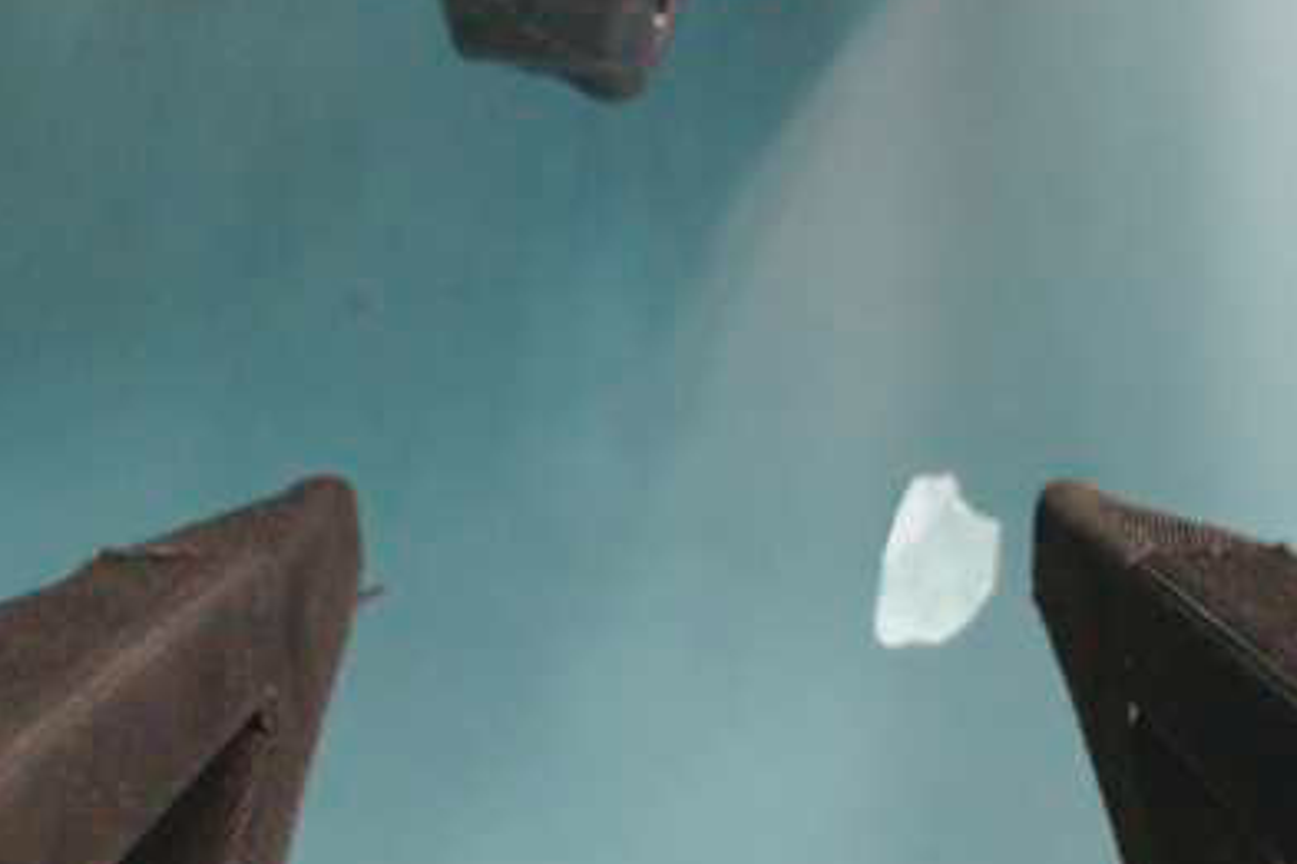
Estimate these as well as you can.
### Report the longest visible dimension of the small white scrap near [938, 554]. (Unit: cm) No need to be exact. Just the number.
2

